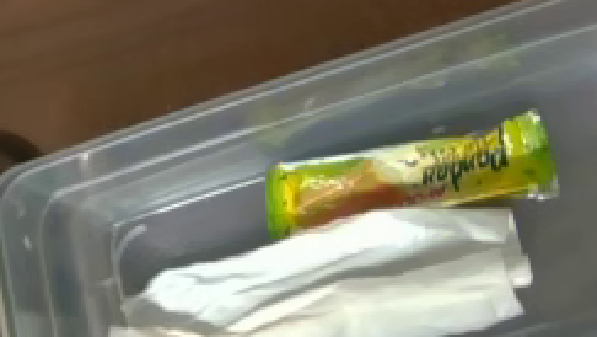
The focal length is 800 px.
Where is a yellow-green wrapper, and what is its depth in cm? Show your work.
Pixel: (492, 163)
Edge pixels: (270, 193), (549, 152)
Apparent size = sqrt((549 - 270)^2 + (193 - 152)^2) = 282 px
Actual size ≈ 12.8 cm
Distance from the camera = focal length * actual size / apparent size = 800 * 12.8 / 282 = 36.3 cm
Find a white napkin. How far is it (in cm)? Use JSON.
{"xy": [394, 279], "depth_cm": 35.9}
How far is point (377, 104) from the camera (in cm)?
37.4
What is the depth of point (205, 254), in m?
0.409
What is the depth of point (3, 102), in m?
0.467
